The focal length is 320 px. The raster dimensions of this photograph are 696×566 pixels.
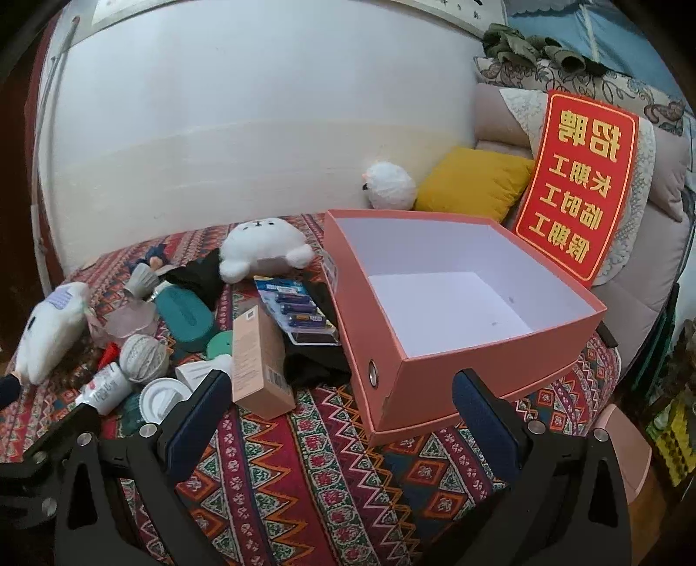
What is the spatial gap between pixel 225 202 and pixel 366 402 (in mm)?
726

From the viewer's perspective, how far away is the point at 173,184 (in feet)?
2.13

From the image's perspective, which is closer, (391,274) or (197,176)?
(391,274)

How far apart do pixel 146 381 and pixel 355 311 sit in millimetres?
258

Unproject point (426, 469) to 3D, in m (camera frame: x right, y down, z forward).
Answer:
(0.075, 0.165, 0.228)

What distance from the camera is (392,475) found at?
0.22 metres

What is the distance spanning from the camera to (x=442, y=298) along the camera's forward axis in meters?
0.45

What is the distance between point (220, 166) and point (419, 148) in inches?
25.52

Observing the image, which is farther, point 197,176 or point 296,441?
point 197,176

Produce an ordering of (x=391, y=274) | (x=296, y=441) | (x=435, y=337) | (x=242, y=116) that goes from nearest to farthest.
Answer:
1. (x=296, y=441)
2. (x=435, y=337)
3. (x=391, y=274)
4. (x=242, y=116)

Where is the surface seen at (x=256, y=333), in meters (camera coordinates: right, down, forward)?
(-0.097, 0.037, 0.283)

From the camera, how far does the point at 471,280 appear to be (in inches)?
19.97

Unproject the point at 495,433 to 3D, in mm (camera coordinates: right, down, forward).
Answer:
(41, 38, 64)

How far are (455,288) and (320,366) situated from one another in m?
0.30

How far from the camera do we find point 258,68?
56.4 cm

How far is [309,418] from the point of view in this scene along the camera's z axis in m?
0.27

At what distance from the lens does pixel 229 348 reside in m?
0.32

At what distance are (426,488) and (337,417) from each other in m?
0.12

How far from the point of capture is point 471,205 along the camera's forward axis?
0.72 metres

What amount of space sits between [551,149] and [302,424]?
859 mm

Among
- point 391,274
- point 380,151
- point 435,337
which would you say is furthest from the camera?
point 380,151

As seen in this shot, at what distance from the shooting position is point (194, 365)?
25.3 cm

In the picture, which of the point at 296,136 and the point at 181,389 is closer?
the point at 181,389
